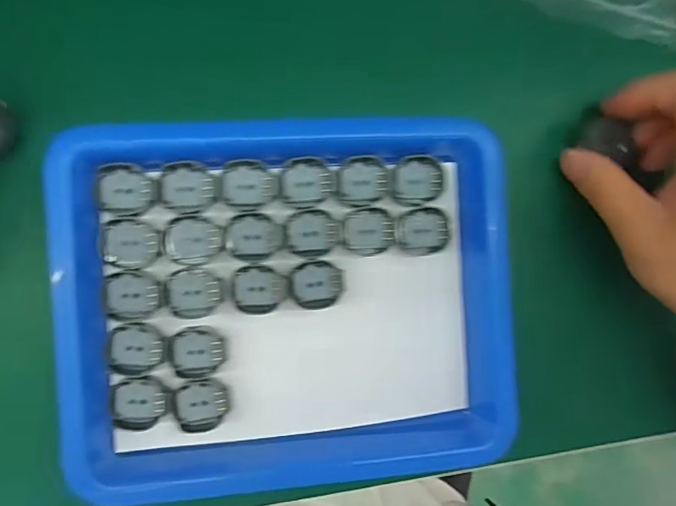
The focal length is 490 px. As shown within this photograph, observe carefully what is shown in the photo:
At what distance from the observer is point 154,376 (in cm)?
23.3

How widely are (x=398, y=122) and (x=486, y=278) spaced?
0.316 feet

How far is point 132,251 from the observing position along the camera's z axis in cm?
23.2

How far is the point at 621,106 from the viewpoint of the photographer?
0.851ft

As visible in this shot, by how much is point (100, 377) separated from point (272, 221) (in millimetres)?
112

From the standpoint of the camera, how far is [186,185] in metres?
0.237

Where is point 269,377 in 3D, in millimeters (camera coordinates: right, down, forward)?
(-36, 65, 249)

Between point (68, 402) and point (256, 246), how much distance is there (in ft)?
0.366

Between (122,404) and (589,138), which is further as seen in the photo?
(589,138)

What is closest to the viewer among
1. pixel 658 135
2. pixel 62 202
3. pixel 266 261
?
pixel 62 202

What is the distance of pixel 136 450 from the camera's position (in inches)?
9.33

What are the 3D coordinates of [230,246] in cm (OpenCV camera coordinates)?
(-5.4, -0.3, 24.0)

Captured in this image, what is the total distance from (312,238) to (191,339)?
0.260 ft

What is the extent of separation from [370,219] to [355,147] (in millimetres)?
42

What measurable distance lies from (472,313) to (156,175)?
0.178 meters

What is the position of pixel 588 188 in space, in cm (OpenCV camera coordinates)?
(13.4, -3.4, 26.9)

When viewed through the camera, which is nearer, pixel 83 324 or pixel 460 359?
pixel 83 324

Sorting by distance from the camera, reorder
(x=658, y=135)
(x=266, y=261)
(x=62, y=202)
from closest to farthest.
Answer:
(x=62, y=202), (x=266, y=261), (x=658, y=135)

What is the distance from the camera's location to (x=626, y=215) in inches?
9.95

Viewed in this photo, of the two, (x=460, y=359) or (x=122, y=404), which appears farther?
(x=460, y=359)

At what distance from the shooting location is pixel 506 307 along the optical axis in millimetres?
249

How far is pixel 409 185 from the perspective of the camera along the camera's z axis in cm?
25.8

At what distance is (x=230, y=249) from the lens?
0.240 metres
